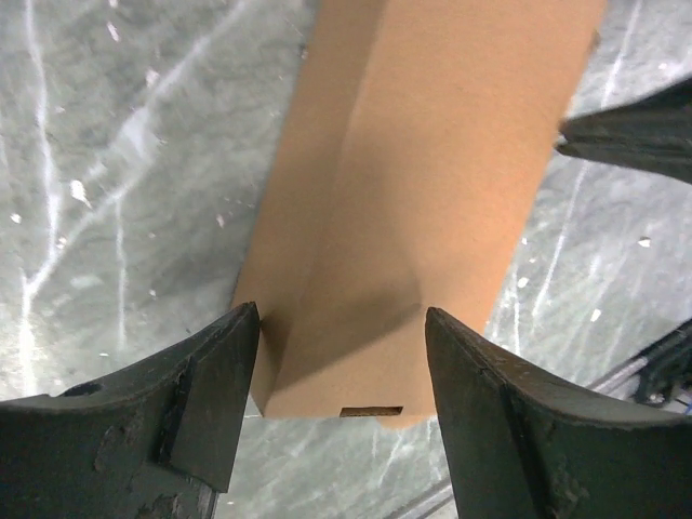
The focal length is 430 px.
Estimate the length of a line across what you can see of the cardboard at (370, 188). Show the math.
True size ≈ 10.3 cm
Endpoints: (276, 159), (519, 234)
Size in the image = √((519 − 276)² + (234 − 159)²) = 254 px
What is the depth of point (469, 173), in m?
0.152
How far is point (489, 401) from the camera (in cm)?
8.6
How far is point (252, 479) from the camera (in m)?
0.216
